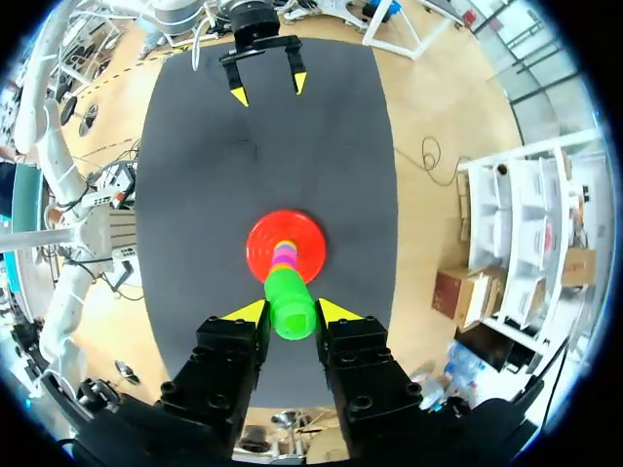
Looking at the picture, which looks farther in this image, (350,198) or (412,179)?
(412,179)

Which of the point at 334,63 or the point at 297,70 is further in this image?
the point at 334,63

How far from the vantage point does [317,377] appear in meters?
0.492

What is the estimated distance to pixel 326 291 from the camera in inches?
18.45

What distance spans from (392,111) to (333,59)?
100.6cm

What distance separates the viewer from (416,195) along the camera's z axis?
126.2 cm

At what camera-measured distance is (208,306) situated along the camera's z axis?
0.445 m

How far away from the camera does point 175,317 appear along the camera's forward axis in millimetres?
440

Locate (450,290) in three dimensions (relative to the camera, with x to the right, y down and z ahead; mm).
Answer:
(986, 402, 1173)

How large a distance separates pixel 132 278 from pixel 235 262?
1.113 m

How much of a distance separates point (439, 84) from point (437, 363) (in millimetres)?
2606

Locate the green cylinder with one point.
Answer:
[290,303]

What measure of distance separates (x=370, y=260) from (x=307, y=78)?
0.486 m

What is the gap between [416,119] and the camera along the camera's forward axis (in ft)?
3.992

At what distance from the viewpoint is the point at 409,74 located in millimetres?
1184

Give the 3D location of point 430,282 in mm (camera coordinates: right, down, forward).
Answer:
(893, 367, 1332)

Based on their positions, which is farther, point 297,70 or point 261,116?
point 261,116

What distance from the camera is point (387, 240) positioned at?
0.471 metres
